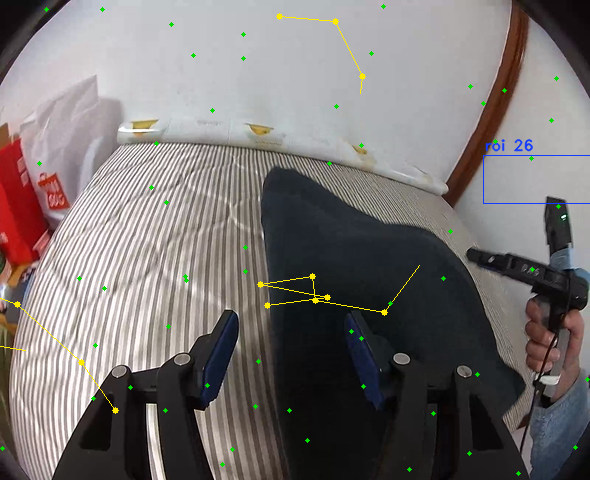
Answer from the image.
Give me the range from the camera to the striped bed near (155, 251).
20.2 centimetres.
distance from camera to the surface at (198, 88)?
33.8 centimetres.
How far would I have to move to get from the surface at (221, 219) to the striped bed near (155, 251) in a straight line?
8.9 centimetres.
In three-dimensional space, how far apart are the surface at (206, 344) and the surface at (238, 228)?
18.4 centimetres.
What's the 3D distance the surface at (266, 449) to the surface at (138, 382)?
10.8 centimetres.
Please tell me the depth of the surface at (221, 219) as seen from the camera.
25.9 centimetres.
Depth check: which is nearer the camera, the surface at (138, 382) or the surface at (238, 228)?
The surface at (138, 382).
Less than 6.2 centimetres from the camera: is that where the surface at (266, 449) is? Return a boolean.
False
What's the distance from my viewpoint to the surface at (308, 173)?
40.1 centimetres.
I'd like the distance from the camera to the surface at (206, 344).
8.5 centimetres.
